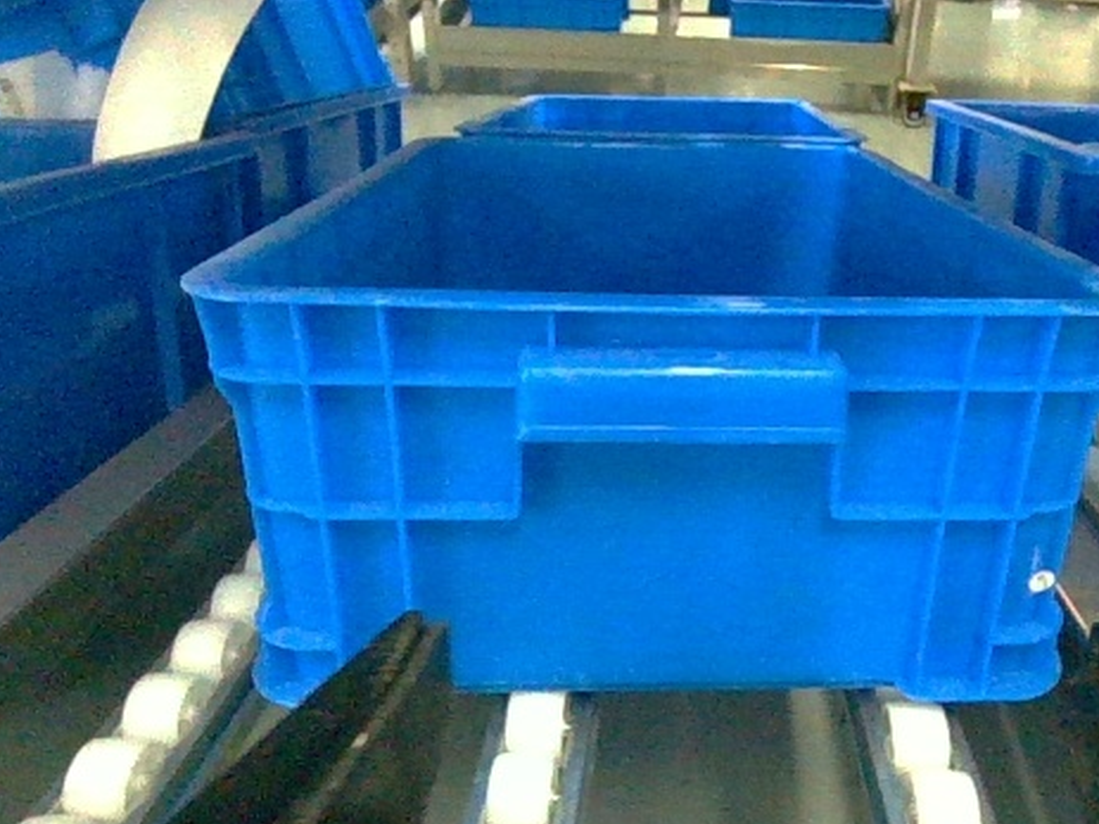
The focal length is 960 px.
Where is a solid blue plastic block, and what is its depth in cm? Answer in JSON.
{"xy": [663, 414], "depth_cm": 29.9}
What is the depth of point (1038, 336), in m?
0.311
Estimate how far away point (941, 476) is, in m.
0.331
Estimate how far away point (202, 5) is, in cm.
63.7
